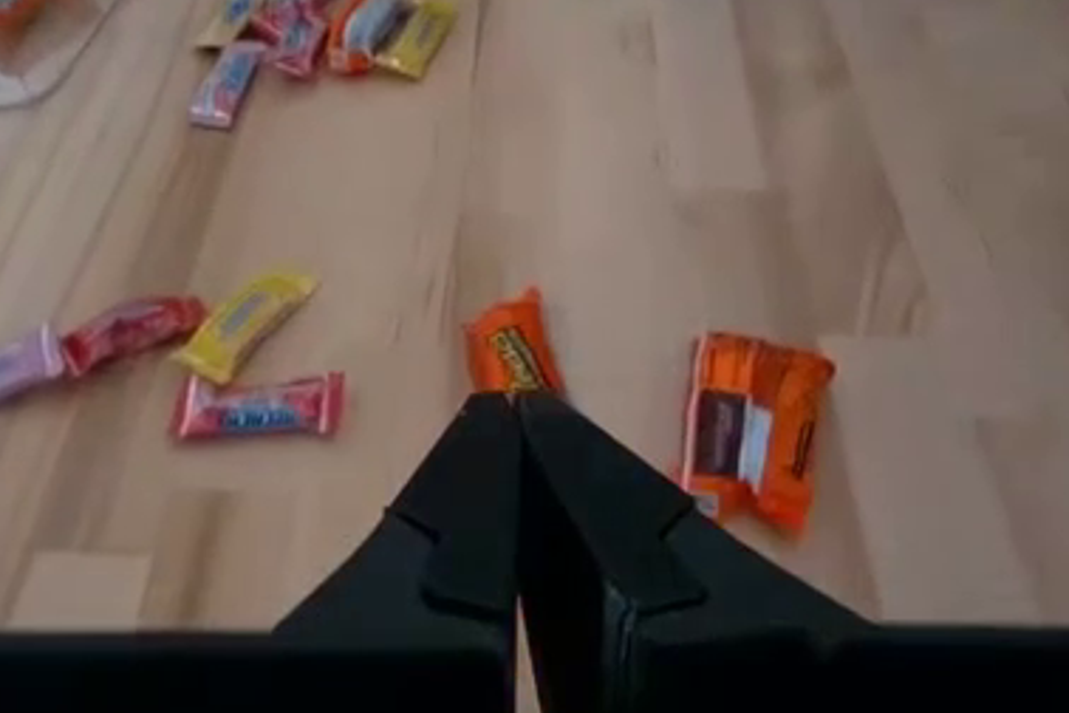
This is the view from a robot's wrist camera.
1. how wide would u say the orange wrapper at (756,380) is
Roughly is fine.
0.04 m
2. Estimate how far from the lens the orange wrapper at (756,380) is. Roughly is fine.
0.31 m
